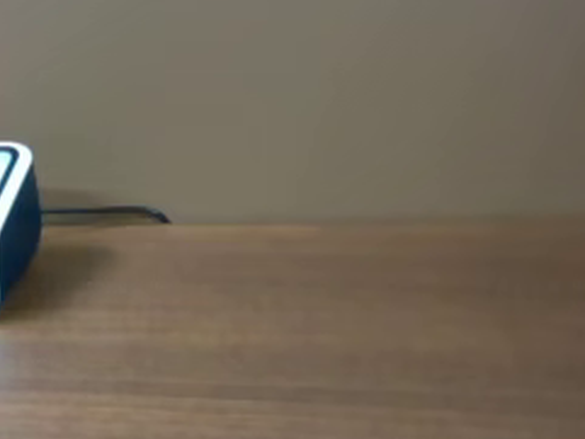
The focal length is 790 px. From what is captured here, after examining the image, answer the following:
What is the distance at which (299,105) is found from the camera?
0.60 metres

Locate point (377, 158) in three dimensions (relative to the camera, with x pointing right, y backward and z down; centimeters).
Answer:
(6.1, -61.7, -4.5)

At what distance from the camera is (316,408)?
16.32 inches

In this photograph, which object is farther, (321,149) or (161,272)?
(321,149)

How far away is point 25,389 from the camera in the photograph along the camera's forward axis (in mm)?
429

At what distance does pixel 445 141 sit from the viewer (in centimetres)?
61.1

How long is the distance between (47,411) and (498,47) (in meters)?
0.39

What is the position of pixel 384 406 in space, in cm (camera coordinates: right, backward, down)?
(4.6, -41.7, 9.7)

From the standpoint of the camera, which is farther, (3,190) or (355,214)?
(355,214)

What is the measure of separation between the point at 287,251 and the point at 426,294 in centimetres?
11.3

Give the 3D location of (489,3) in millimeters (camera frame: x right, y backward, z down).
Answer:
(130, -569, -146)

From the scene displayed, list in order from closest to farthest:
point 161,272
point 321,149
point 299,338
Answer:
1. point 299,338
2. point 161,272
3. point 321,149

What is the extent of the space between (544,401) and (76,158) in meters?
0.39

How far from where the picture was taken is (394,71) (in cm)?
58.8

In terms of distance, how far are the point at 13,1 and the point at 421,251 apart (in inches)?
13.76

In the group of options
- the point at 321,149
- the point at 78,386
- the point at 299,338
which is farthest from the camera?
the point at 321,149

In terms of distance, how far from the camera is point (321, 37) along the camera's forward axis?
1.895 ft

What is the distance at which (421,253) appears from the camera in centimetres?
57.9

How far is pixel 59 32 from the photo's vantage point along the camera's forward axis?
57.5cm

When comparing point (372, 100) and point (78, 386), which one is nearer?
point (78, 386)

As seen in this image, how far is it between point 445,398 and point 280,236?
223mm

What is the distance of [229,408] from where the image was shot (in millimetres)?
414

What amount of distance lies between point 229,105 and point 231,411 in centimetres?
26.6
